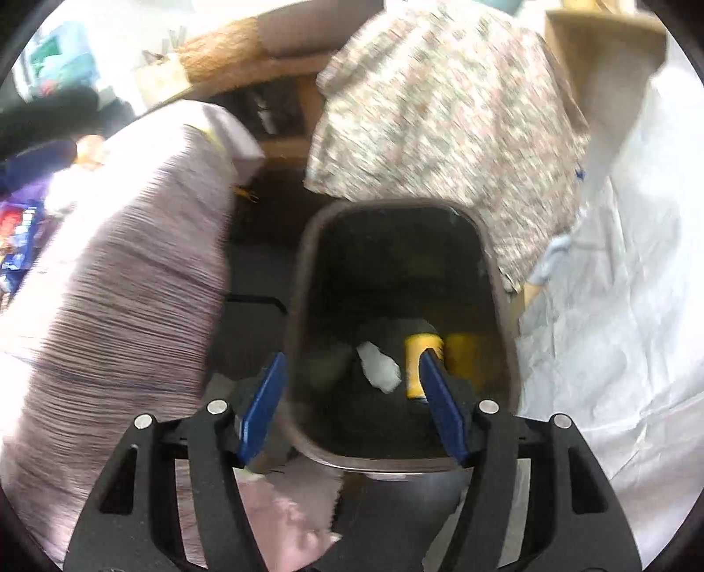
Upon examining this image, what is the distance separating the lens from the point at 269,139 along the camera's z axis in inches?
29.07

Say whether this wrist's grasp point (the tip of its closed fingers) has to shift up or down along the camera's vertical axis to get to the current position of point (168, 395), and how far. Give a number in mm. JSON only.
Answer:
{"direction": "down", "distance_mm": 44}

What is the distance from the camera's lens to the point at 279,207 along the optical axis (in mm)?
810

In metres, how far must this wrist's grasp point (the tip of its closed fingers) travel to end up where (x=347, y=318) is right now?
0.351

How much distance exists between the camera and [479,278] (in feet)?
0.880

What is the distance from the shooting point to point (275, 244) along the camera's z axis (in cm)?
87.7

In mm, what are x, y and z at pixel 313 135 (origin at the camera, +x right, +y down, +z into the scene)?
(-90, -342, 549)

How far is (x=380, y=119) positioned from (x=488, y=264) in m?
0.346

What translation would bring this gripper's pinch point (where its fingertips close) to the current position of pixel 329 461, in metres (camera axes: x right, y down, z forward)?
(-0.018, 0.098, 0.045)

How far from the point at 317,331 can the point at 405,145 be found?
0.387 meters

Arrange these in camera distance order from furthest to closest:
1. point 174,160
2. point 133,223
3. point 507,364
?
point 507,364 → point 174,160 → point 133,223

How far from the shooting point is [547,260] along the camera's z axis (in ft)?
1.863

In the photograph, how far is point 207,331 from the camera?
18.3 centimetres

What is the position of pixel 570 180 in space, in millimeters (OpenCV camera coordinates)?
(453, -218, 394)

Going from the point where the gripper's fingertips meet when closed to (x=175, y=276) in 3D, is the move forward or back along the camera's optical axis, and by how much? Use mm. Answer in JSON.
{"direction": "forward", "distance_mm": 27}

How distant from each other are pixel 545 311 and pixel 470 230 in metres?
0.303

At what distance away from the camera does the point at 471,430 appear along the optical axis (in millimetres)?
66

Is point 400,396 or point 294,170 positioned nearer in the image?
point 400,396

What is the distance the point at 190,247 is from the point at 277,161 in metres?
0.582

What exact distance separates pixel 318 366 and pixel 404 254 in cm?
19.3

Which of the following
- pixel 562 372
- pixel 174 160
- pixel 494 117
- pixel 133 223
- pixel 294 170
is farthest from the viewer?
pixel 294 170

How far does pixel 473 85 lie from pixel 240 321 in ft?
2.586

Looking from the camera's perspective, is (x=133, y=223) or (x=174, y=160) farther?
(x=174, y=160)

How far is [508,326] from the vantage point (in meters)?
0.217

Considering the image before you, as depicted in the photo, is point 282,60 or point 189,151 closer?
point 189,151

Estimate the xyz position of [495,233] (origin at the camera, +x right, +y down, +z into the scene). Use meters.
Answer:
(0.332, -0.120, 0.561)

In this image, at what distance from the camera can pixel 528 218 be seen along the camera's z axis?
490 millimetres
